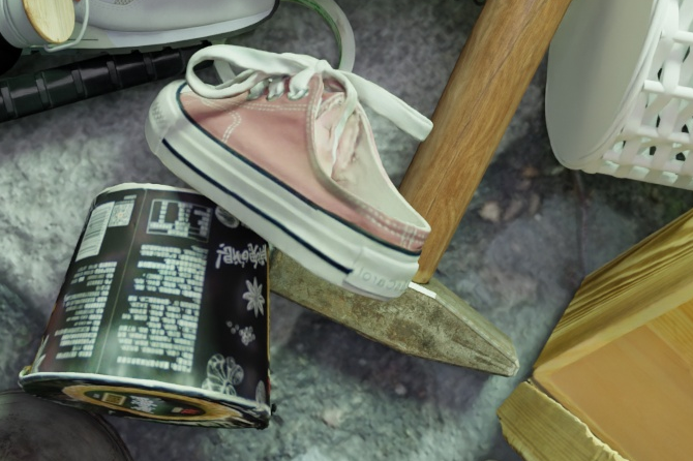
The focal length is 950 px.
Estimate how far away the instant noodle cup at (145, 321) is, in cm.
52.6
